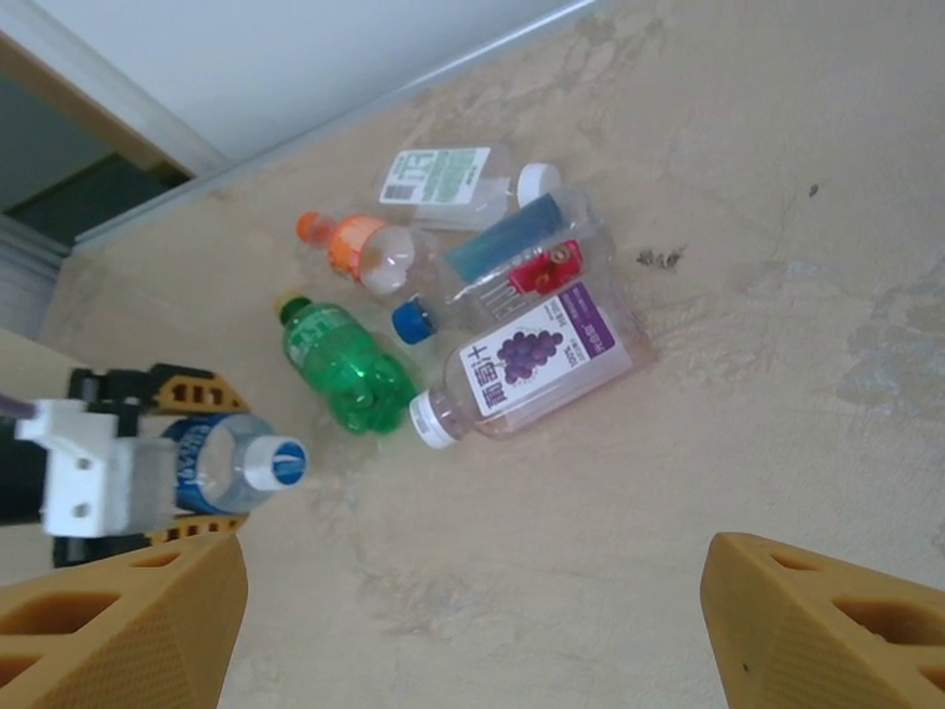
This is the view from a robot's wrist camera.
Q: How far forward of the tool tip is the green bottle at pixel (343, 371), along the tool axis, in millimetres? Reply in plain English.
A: It's 294 mm.
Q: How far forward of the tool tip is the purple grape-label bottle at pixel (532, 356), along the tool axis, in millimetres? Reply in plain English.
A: It's 255 mm.
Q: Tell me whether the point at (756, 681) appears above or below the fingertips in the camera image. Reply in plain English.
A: The point at (756, 681) appears below the fingertips in the camera image.
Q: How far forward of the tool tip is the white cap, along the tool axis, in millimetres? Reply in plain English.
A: It's 183 mm.
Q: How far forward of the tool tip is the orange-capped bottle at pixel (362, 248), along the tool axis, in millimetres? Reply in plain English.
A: It's 364 mm.
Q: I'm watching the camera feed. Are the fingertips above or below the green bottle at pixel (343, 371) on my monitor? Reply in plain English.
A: The fingertips appear below the green bottle at pixel (343, 371) in the picture.
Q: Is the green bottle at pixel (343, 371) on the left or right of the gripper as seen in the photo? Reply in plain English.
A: For the green bottle at pixel (343, 371), it's left.
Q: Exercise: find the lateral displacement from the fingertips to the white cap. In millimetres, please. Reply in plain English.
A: Just about 109 mm left.
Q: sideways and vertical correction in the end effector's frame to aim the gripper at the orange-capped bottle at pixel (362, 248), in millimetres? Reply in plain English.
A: Aligning the claw with the orange-capped bottle at pixel (362, 248) in the end effector's frame takes 87 mm left and 58 mm down.
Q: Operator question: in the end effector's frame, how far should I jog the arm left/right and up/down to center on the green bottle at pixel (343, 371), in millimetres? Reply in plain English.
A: The in-plane displacement from the gripper axis to the green bottle at pixel (343, 371) amounts to 94 mm left and 127 mm down.
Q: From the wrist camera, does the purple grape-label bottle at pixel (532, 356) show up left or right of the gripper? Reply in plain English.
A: It's right for the purple grape-label bottle at pixel (532, 356).
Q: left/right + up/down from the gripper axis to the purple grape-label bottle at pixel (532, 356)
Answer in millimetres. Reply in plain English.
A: In the end effector's frame, pointing the fingers straight at the purple grape-label bottle at pixel (532, 356) calls for a shift of 36 mm right and 94 mm down.
